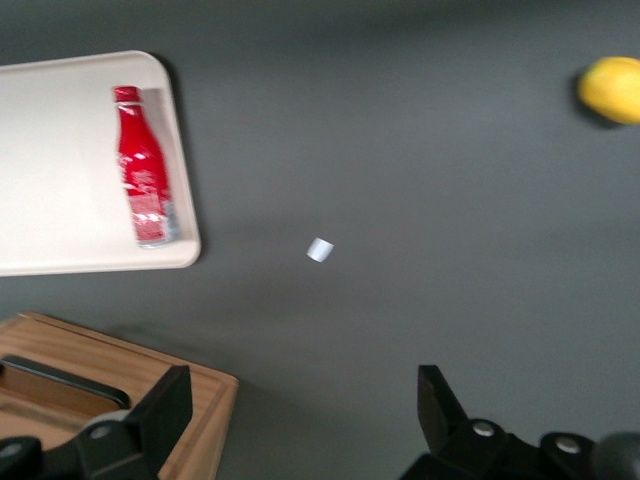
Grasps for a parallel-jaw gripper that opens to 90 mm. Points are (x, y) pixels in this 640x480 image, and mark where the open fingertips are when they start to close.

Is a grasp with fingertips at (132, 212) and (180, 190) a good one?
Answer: Yes

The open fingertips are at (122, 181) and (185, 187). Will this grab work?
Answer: Yes

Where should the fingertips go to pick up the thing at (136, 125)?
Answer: [[113, 149], [178, 144]]

